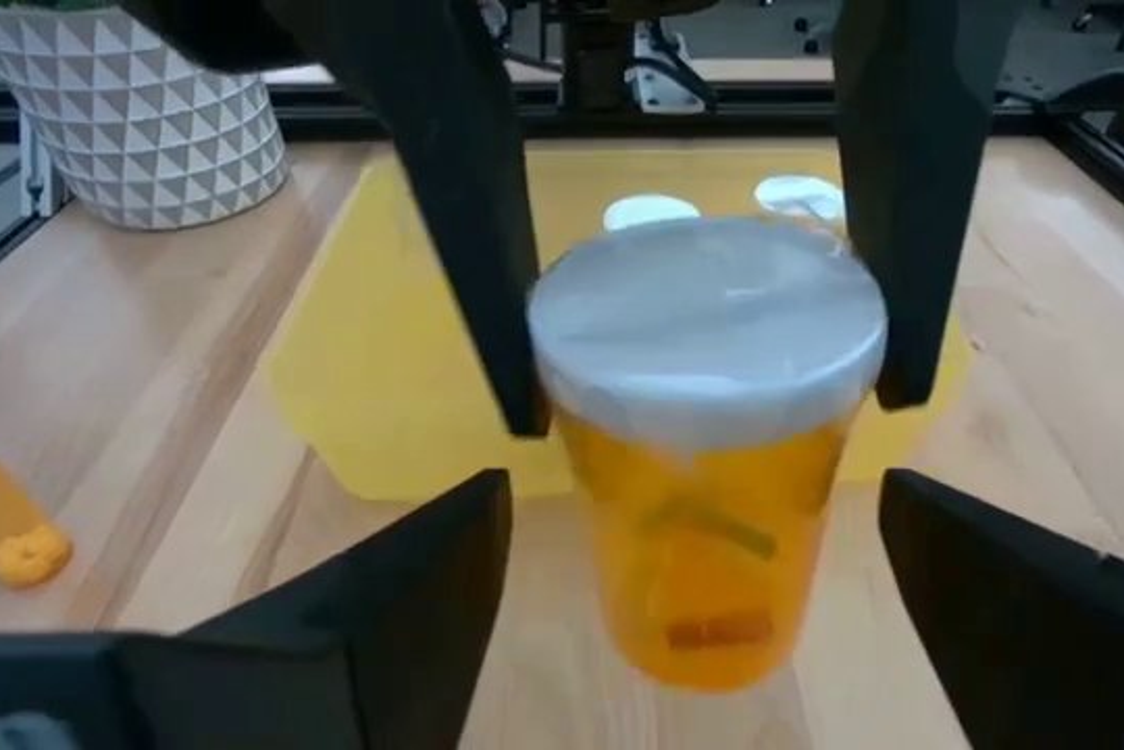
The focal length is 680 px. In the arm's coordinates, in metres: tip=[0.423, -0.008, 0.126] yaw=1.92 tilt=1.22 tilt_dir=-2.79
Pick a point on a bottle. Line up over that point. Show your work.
Bottle: at (13, 540)
Going straight down, the gripper lands at: (694, 492)
Offset right in the image ~ -0.228 m
Offset up in the image ~ 0.070 m (measured parallel to the ground, though from here the point appears below the landing spot)
Image right, in the arm's axes = (cos(yaw), sin(yaw)) = (cos(1.92), sin(1.92)) = (-0.342, 0.940)
Image up, in the arm's axes = (-sin(yaw), cos(yaw)) = (-0.940, -0.342)
Move = offset right * image right + offset up * image up = -0.228 * (-0.342, 0.940) + 0.070 * (-0.940, -0.342) = (0.012, -0.238) m
Target = tip + move = (0.423, -0.008) + (0.012, -0.238) = (0.435, -0.246) m
Length of the move = sqrt(0.012**2 + (-0.238)**2) = 0.238 m
Lined up already (within 0.02 m)? 0.238 >= 0.02, so no
